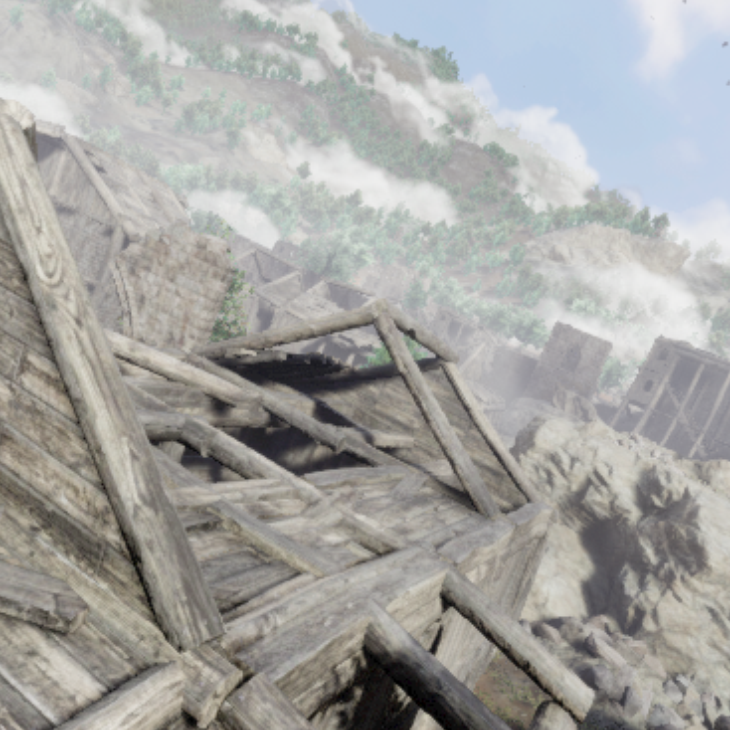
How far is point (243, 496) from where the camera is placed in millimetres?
8331

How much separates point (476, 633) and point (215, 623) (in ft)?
31.4

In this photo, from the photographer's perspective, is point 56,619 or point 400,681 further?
point 400,681

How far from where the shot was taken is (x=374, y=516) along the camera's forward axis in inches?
389

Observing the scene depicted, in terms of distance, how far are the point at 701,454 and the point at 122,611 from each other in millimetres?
49562

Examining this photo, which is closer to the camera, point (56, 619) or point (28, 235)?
point (56, 619)

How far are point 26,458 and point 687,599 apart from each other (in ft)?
70.3

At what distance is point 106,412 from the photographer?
17.3 feet

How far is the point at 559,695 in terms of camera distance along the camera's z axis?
25.1 feet

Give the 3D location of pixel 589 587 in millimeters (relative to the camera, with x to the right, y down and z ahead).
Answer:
(8562, 8509, 23149)

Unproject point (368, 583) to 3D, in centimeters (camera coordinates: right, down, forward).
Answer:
(6, 251, 709)

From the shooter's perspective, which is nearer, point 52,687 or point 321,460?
point 52,687

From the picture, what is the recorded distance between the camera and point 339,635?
5781 mm

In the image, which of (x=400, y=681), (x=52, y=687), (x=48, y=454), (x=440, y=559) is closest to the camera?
(x=52, y=687)

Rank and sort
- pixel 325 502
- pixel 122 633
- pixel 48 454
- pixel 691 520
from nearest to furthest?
pixel 122 633
pixel 48 454
pixel 325 502
pixel 691 520

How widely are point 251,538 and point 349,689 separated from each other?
6.59 feet

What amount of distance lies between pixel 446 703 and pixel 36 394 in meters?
4.73

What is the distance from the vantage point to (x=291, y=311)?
4742 centimetres

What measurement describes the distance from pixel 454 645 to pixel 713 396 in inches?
1789

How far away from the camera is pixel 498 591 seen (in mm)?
13839

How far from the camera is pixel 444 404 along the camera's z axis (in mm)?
18613

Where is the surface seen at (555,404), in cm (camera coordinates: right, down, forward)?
(1581, 345, 5127)

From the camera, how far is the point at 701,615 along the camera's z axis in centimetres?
2034
